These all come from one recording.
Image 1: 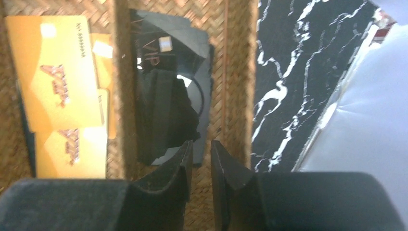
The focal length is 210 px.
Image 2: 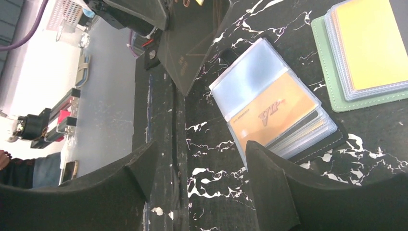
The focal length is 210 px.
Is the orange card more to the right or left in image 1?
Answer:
left
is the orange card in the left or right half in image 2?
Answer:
right
